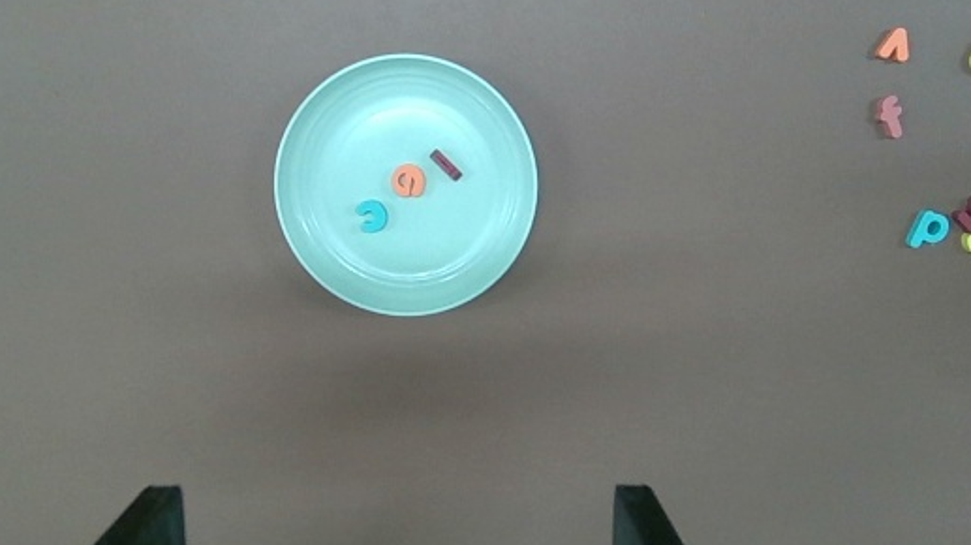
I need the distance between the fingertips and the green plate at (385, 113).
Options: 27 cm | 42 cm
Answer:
42 cm
